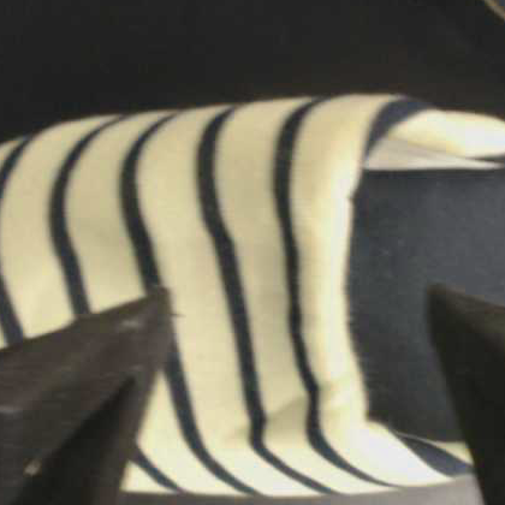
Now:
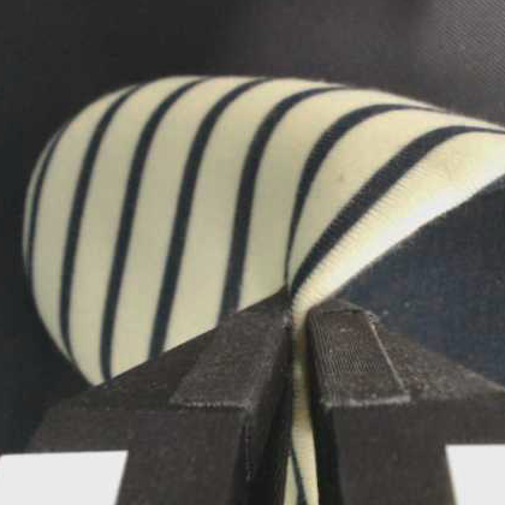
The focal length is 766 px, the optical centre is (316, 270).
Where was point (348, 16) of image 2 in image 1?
out of view
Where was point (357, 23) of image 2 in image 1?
out of view
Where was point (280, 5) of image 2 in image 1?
out of view
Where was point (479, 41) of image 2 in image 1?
out of view
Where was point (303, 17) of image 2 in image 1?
out of view
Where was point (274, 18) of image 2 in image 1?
out of view
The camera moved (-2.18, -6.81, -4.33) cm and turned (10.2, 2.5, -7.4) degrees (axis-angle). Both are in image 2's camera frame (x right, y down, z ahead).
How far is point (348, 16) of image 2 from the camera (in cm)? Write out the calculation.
Match in image 1: out of view, so can't triangulate
Depth ≈ 23.6 cm
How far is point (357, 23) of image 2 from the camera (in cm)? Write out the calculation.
Match in image 1: out of view, so can't triangulate
Depth ≈ 23.6 cm
